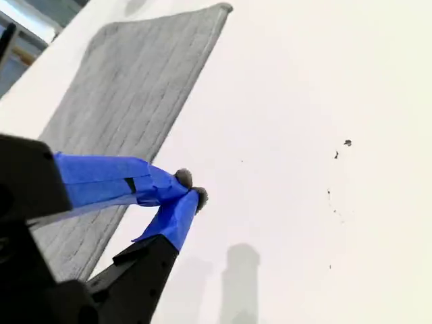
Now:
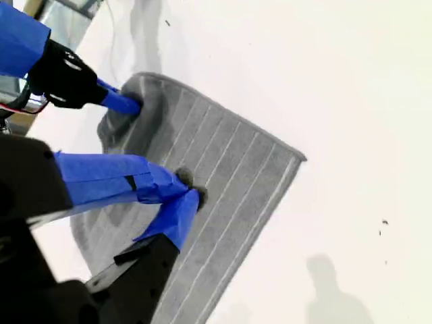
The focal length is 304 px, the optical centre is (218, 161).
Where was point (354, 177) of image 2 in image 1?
[333, 89]
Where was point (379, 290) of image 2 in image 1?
[311, 222]
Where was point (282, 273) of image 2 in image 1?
[213, 189]
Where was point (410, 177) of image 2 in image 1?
[401, 90]
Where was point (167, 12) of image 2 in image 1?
out of view
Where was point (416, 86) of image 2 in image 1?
out of view
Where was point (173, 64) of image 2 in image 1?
out of view
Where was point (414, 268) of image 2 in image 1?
[365, 202]
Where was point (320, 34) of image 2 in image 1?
out of view
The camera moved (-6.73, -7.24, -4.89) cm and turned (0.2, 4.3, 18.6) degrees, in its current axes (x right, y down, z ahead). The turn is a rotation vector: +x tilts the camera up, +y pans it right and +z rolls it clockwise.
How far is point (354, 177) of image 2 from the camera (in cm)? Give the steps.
In image 1: (333, 89)
Lens distortion: small
With the camera's turn undone = (333, 89) rotated by (-0.2, -4.3, -18.6) degrees = (280, 63)
Parallax in y = 63 - 177 = -114 px
Pixels from centre = 63 - 161 = -98 px
Depth = (focal length * move down - pixels from centre * move ahead) / parallax = (304 * (-7.24) - (-98) * (-4.89)) / (-114) = (-2200.96 - 479.22) / (-114) = -2680.18 / (-114) = 23.5 cm
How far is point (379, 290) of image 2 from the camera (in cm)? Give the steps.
In image 1: (311, 222)
Lens distortion: small
With the camera's turn undone = (311, 222) rotated by (-0.2, -4.3, -18.6) degrees = (301, 193)
Parallax in y = 193 - 290 = -97 px
Pixels from centre = 193 - 161 = 32 px
Depth = (focal length * move down - pixels from centre * move ahead) / parallax = (304 * (-7.24) - 32 * (-4.89)) / (-97) = (-2200.96 - (-156.48)) / (-97) = -2044.48 / (-97) = 21.1 cm
